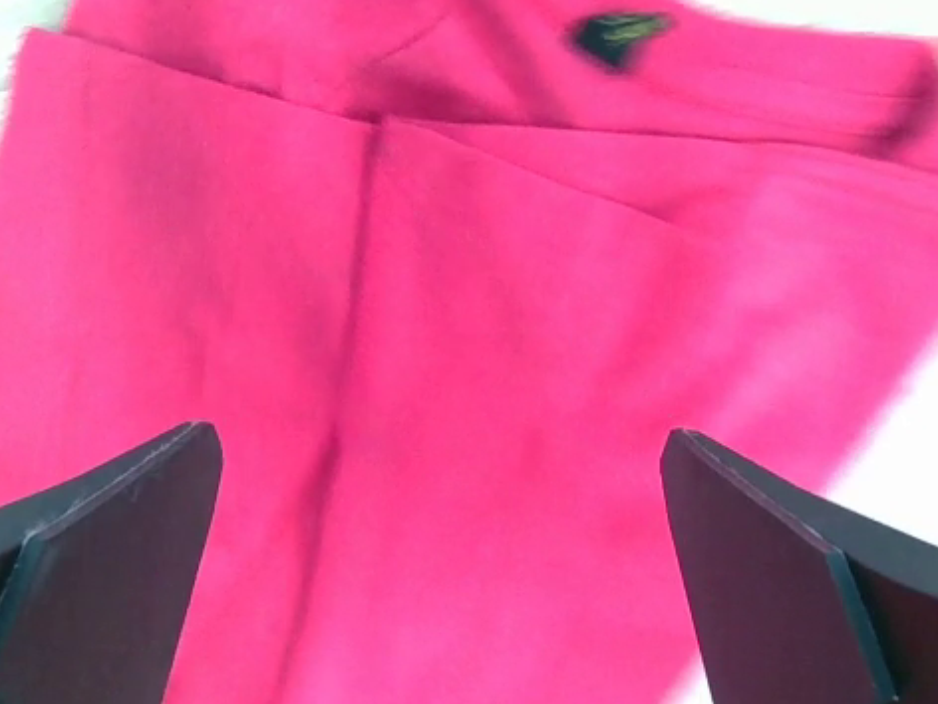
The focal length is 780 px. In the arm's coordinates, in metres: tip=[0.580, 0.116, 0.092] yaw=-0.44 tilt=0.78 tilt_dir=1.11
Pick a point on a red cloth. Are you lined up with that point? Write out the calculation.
Red cloth: pixel (322, 203)
Spot straight below the gripper: (434, 399)
Offset right in the picture ≈ -0.029 m
Offset up in the picture ≈ 0.052 m
Picture right, in the arm's axes = (cos(yaw), sin(yaw)) = (cos(-0.44), sin(-0.44)) = (0.905, -0.426)
Picture up, in the arm's axes = (-sin(yaw), cos(yaw)) = (0.426, 0.905)
Move = offset right * picture right + offset up * picture up = -0.029 * (0.905, -0.426) + 0.052 * (0.426, 0.905) = (-0.004, 0.059) m
New position = tip + move = (0.580, 0.116) + (-0.004, 0.059) = (0.576, 0.175) m
Length of the move = sqrt((-0.004)^2 + 0.059^2) = 0.059 m
Lined up (within 0.02 m)? 0.059 >= 0.02, so no
